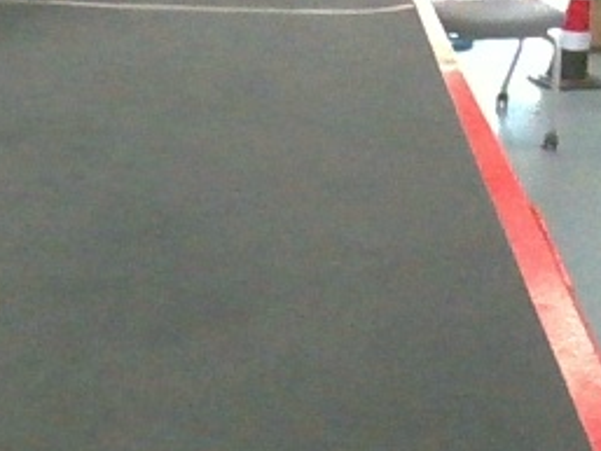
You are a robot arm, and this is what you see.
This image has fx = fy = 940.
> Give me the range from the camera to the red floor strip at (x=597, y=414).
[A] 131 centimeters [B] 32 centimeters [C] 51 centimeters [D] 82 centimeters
[C]
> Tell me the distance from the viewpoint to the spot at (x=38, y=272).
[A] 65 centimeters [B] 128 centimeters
[A]
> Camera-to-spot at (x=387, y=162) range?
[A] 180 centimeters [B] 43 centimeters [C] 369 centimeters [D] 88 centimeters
[D]
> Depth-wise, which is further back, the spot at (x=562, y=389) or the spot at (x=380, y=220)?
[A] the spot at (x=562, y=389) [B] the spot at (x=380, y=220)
[B]
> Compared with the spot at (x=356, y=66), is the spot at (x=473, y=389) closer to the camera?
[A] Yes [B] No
[A]
